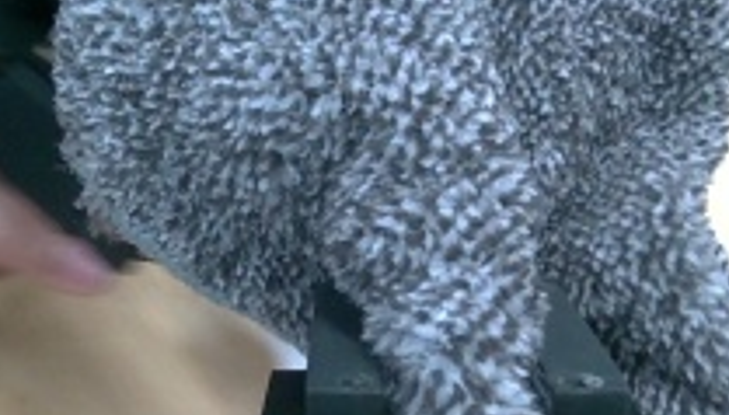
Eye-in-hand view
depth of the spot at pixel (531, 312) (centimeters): 8.2
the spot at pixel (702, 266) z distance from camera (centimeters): 9.6
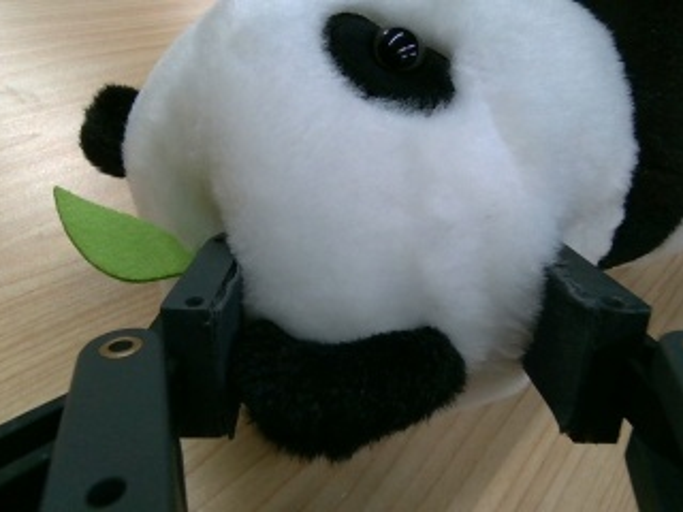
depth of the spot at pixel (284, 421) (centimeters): 8.7
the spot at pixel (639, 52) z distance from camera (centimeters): 9.9
